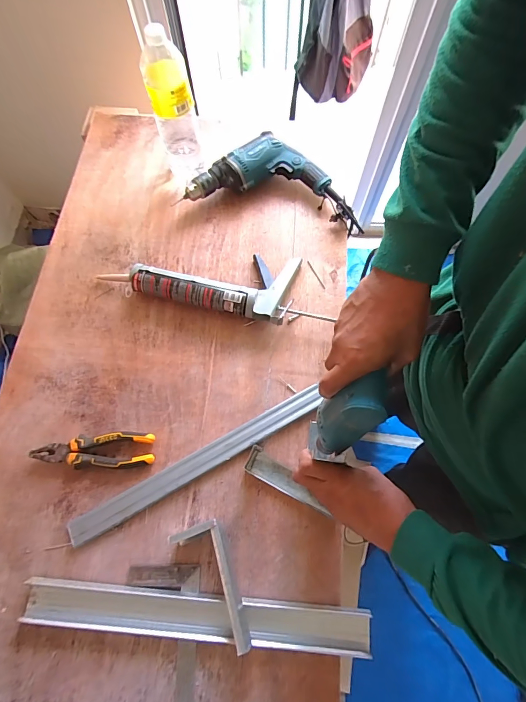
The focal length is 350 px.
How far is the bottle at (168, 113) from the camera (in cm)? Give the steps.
Opposite edges: (151, 22), (190, 180)
Real size across the view ≈ 30.6 cm
Size in the image = √((190 − 151)² + (180 − 22)²) = 163 px
Depth = focal length × real size ÷ size in the image = 350 × 30.6 ÷ 163 = 65.7 cm
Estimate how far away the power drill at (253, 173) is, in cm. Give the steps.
Opposite edges: (183, 194), (363, 231)
Real size across the view ≈ 37.9 cm
Size in the image = √((363 − 183)² + (231 − 194)²) = 184 px
Depth = focal length × real size ÷ size in the image = 350 × 37.9 ÷ 184 = 72.1 cm
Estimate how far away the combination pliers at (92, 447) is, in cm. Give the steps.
Opposite edges: (29, 454), (153, 454)
Real size across the view ≈ 20.0 cm
Size in the image = 153 − 29 = 124 px
Depth = focal length × real size ÷ size in the image = 350 × 20.0 ÷ 124 = 56.5 cm
